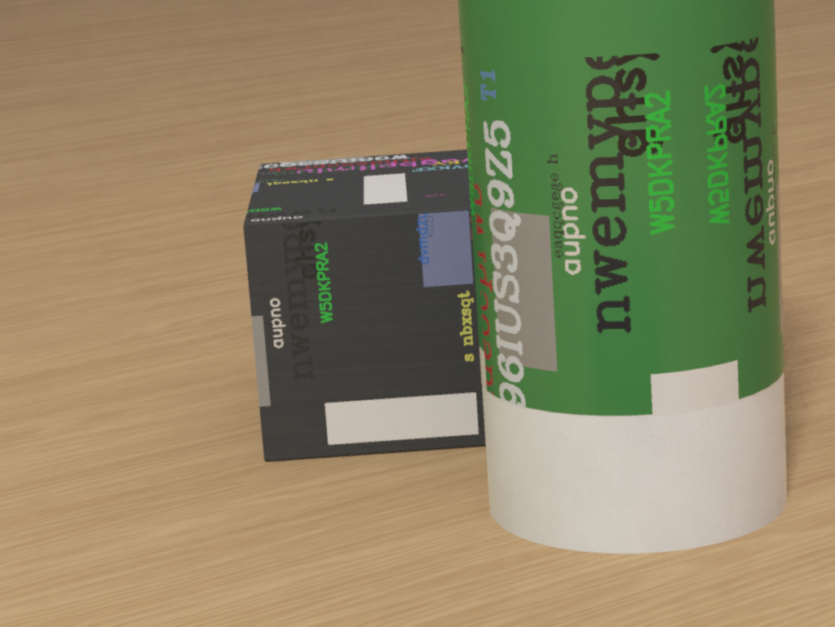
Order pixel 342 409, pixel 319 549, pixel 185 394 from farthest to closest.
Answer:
1. pixel 185 394
2. pixel 342 409
3. pixel 319 549

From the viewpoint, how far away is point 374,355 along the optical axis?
68.8cm

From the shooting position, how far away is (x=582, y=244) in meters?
0.577

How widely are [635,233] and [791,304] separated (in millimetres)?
288

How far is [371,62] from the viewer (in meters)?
1.616

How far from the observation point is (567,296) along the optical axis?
582 mm

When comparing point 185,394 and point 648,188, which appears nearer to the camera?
point 648,188

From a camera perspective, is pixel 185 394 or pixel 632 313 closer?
pixel 632 313

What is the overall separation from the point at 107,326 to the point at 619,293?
0.358m

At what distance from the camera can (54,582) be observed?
0.605m

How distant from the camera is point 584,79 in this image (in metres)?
0.565

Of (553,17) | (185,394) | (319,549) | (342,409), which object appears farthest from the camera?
(185,394)

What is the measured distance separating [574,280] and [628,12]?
7.4cm

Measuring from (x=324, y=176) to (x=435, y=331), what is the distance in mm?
87

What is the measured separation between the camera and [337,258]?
2.232 feet

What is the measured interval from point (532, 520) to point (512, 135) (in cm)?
11.0

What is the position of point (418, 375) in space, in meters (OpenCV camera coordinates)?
(0.000, 0.020, 0.690)

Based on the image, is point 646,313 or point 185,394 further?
point 185,394

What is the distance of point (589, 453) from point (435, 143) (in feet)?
2.229

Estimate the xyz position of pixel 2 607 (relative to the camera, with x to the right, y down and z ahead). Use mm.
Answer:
(-114, 81, 589)

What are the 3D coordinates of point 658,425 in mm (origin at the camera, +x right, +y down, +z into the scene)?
(66, 31, 587)

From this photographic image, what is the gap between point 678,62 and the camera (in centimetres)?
56.4

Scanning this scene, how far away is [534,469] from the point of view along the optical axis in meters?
0.603
